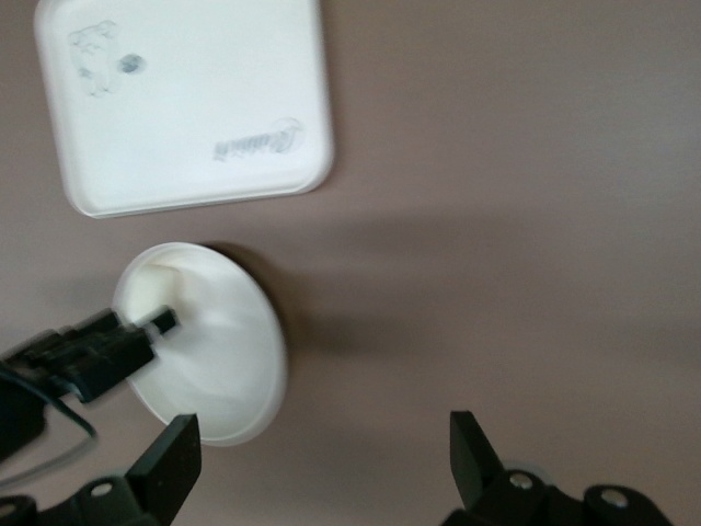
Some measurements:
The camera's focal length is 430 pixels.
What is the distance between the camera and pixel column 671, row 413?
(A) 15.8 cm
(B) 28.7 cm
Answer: B
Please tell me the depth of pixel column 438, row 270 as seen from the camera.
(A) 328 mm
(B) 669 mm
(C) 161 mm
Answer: A
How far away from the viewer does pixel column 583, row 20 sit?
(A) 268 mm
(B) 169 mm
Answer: A
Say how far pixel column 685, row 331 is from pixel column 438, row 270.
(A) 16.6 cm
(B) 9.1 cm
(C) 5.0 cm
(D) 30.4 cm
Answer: A
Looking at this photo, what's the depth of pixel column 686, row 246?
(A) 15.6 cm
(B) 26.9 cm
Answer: B
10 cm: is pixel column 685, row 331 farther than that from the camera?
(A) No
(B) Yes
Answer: B
